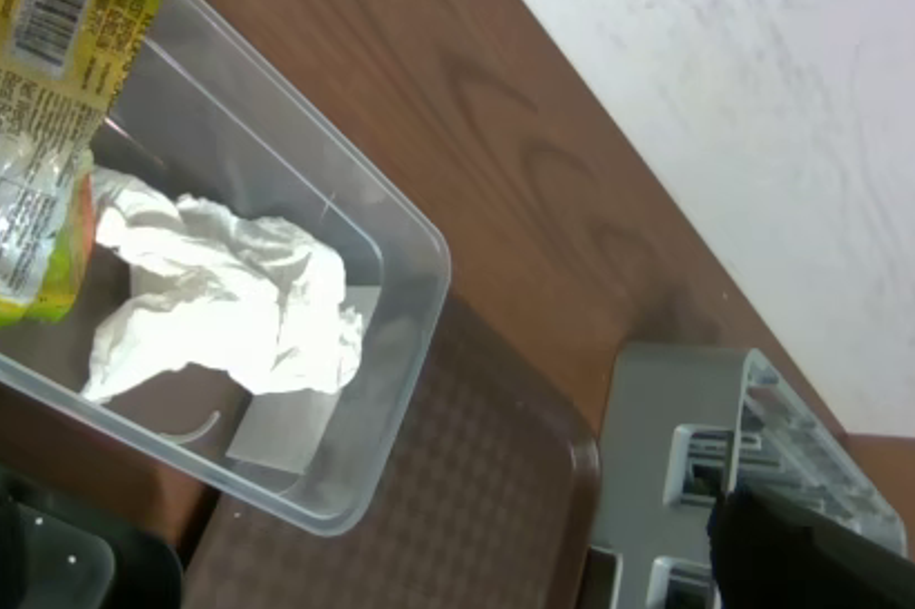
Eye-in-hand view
Whether the tissue at 237,311 is to the gripper's right. Return a boolean. -> false
What's the remaining forward stroke to the tissue at 237,311 (cm)? -> Something like 18 cm.
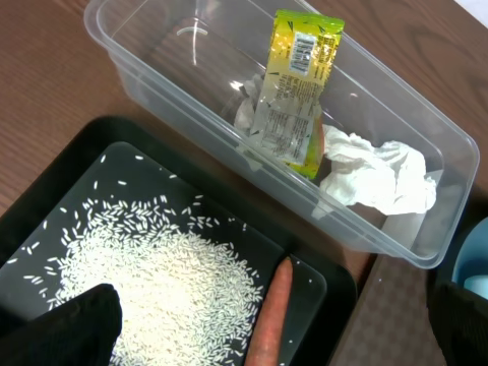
Whether the white tissue at 375,178 is to the gripper's right. Return a boolean. -> true
What's the remaining forward stroke to the white tissue at 375,178 (cm)? -> Something like 21 cm.
